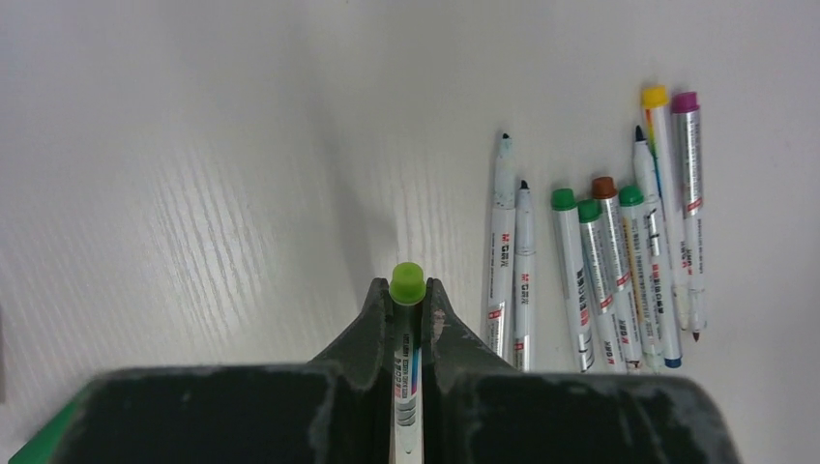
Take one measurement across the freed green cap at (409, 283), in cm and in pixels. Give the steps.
True span ~ 1.0 cm
Edge pixels: (390, 283), (425, 283)
Span in pixels = 425 - 390 = 35 px
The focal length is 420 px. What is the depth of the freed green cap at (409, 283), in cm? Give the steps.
Distance = focal length * true span / span in pixels = 420 * 1.0 / 35 = 12.0 cm
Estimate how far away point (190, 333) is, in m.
0.168
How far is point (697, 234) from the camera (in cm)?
20.3
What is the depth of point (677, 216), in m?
0.197
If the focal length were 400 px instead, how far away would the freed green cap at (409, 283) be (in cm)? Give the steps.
Distance = focal length * true span / span in pixels = 400 * 1.0 / 35 = 11.4 cm
